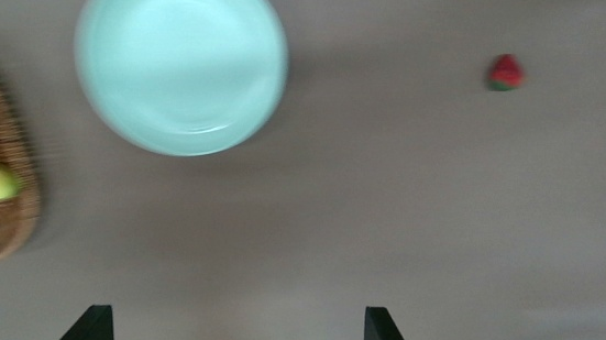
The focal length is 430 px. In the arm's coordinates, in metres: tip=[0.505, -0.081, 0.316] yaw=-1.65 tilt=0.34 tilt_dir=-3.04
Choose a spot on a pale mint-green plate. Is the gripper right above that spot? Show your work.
Pale mint-green plate: at (182, 40)
Going straight down, the gripper lands at: (237, 89)
Error right in the picture ≈ -0.054 m
Error up in the picture ≈ 0.052 m
Picture right, in the arm's axes = (cos(yaw), sin(yaw)) = (cos(-1.65), sin(-1.65)) = (-0.079, -0.997)
Picture up, in the arm's axes = (-sin(yaw), cos(yaw)) = (0.997, -0.079)
Move = error right * picture right + error up * picture up = -0.054 * (-0.079, -0.997) + 0.052 * (0.997, -0.079) = (0.056, 0.050) m
New position = tip + move = (0.505, -0.081) + (0.056, 0.050) = (0.561, -0.031) m
Length of the move = sqrt(0.056^2 + 0.050^2) = 0.075 m
Lined up (within 0.02 m)? 0.075 >= 0.02, so no
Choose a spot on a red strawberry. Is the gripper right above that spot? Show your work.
Red strawberry: at (507, 73)
Going straight down, the gripper lands at: (237, 89)
Error right in the picture ≈ 0.296 m
Error up in the picture ≈ 0.007 m
Picture right, in the arm's axes = (cos(yaw), sin(yaw)) = (cos(-1.65), sin(-1.65)) = (-0.079, -0.997)
Picture up, in the arm's axes = (-sin(yaw), cos(yaw)) = (0.997, -0.079)
Move = error right * picture right + error up * picture up = 0.296 * (-0.079, -0.997) + 0.007 * (0.997, -0.079) = (-0.016, -0.296) m
New position = tip + move = (0.505, -0.081) + (-0.016, -0.296) = (0.489, -0.377) m
Length of the move = sqrt((-0.016)^2 + (-0.296)^2) = 0.296 m
Lined up (within 0.02 m)? 0.296 >= 0.02, so no
